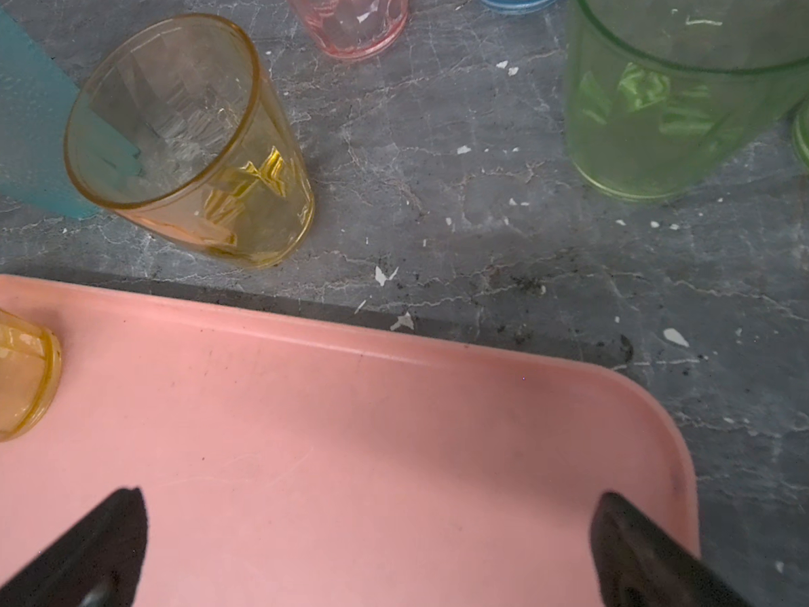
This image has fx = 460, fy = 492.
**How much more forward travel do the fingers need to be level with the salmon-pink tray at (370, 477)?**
Still 2.7 inches.

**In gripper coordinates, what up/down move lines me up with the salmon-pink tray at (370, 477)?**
It's 3.0 inches down.

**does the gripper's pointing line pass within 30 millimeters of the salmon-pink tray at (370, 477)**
no

